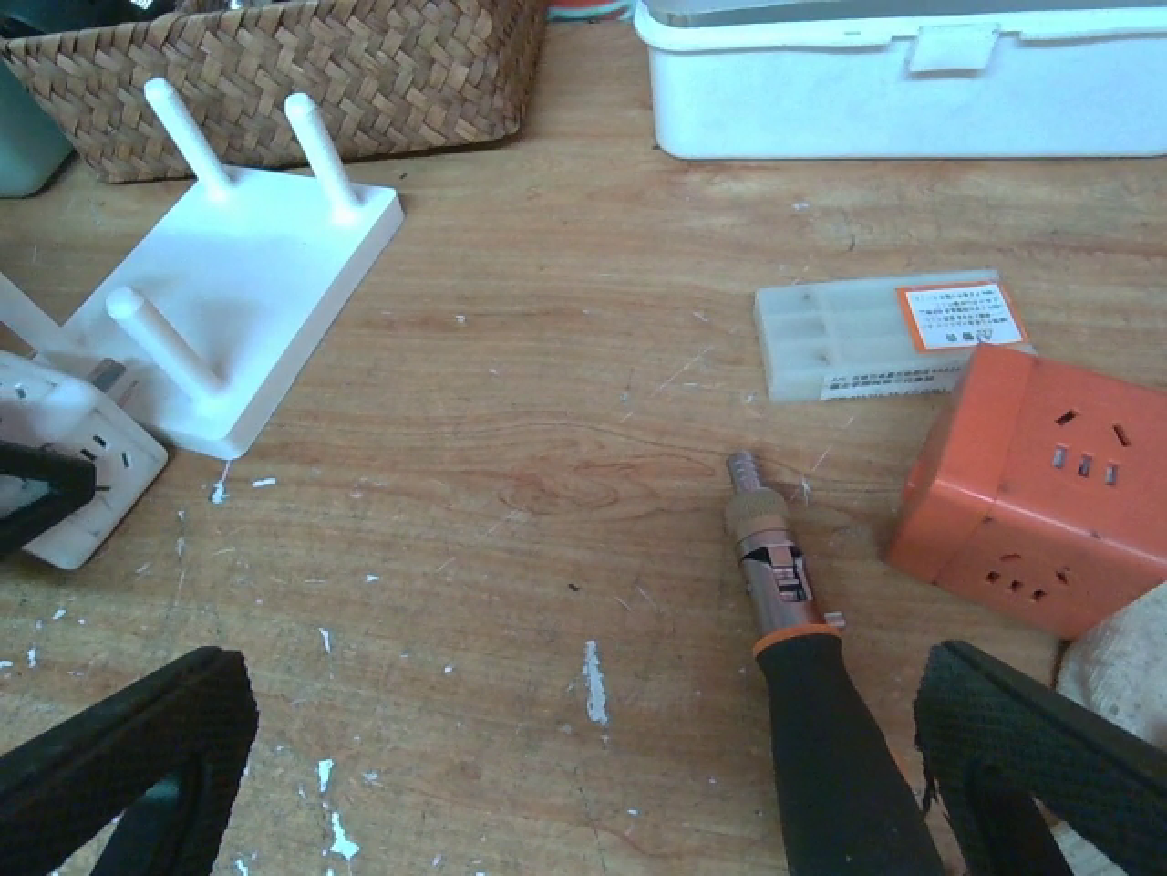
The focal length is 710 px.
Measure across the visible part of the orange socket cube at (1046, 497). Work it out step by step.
Actual size ≈ 7.7 cm
Edges: (1012, 614), (1084, 369)
Apparent size = √((1084 - 1012)² + (614 - 369)²) = 255 px
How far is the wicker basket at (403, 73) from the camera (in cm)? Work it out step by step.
Actual size ≈ 26.6 cm
Edges: (40, 103), (537, 52)
Apparent size = √((537 - 40)² + (103 - 52)²) = 500 px
Depth = focal length × actual size / apparent size = 710 × 26.6 / 500 = 37.8 cm
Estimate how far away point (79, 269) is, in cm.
37.9
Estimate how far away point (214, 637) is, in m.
0.25
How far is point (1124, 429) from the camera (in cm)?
19.5
